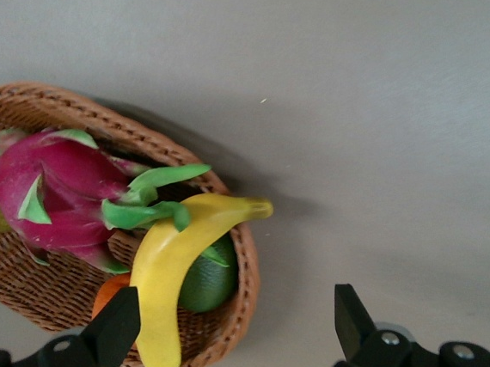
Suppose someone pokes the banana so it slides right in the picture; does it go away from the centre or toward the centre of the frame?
toward the centre
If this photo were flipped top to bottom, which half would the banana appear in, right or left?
left
